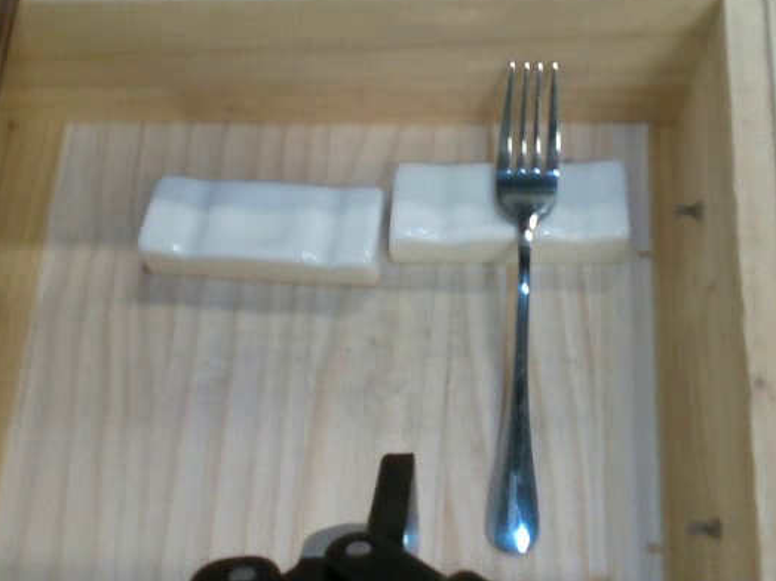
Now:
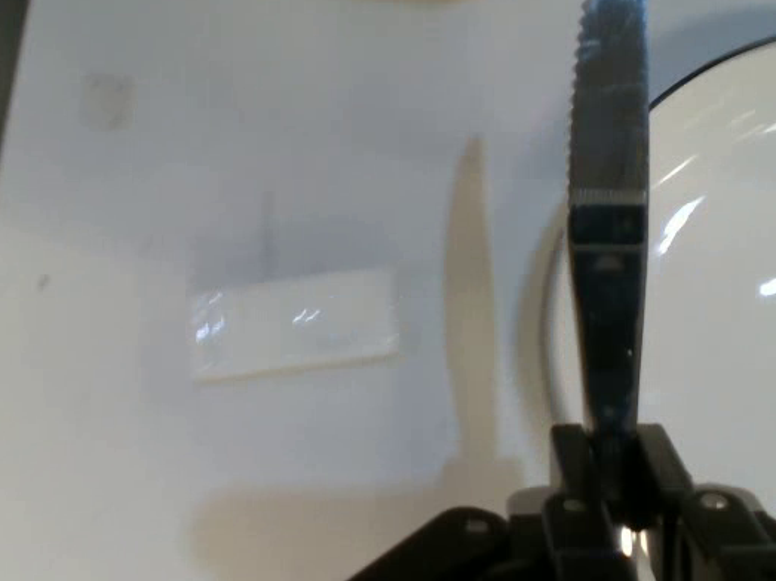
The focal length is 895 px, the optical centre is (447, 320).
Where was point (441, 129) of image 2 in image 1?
out of view
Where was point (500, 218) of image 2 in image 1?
out of view
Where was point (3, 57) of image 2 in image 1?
out of view
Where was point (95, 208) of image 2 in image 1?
out of view
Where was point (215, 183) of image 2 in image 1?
out of view
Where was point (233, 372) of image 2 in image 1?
out of view
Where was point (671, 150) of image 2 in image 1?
out of view
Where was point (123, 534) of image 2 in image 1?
out of view
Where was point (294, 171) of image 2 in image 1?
out of view
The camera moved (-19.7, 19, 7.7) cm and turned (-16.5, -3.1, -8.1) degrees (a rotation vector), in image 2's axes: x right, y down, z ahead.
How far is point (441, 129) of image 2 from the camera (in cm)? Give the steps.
Match in image 1: out of view, so can't triangulate
Depth by eye ≈ 32.5 cm
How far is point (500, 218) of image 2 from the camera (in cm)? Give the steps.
Match in image 1: out of view, so can't triangulate
Depth by eye ≈ 32.0 cm
